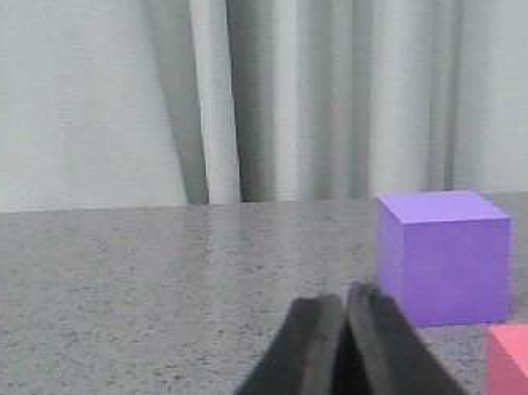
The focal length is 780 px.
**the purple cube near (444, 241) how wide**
about 7.8 cm

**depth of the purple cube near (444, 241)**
about 41.6 cm

